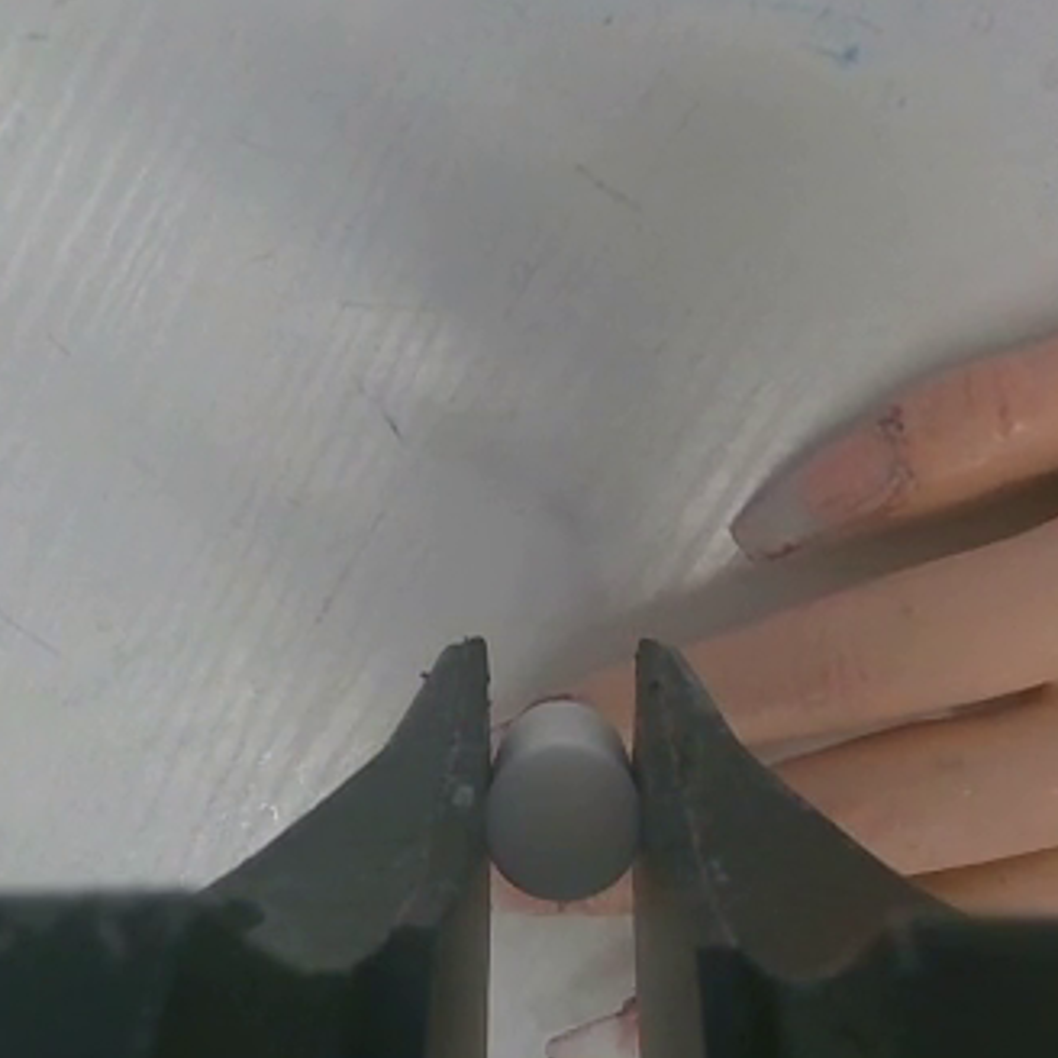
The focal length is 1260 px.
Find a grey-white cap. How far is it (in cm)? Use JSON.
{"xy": [559, 811], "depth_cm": 11.8}
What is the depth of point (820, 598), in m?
0.160
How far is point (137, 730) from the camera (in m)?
0.177
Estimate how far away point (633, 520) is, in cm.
17.5
